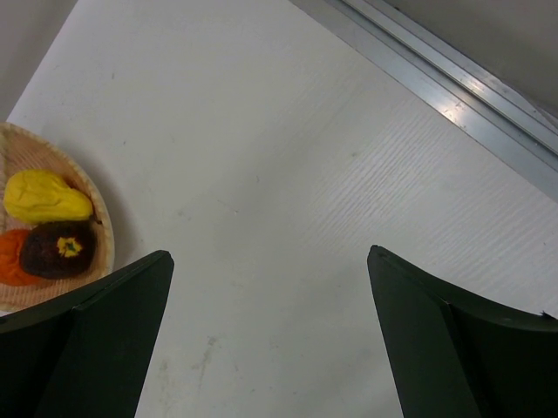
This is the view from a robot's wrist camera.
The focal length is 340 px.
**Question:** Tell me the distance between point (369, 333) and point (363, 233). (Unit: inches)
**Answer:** Looks like 3.1 in.

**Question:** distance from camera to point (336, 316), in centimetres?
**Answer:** Point (336, 316) sits about 27.9 cm away.

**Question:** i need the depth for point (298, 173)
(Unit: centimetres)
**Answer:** Point (298, 173) sits about 30.1 cm away.

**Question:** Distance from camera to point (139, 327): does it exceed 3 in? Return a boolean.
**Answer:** True

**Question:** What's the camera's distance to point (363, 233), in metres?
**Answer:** 0.275 m.

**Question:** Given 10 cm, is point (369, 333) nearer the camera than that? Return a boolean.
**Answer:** False

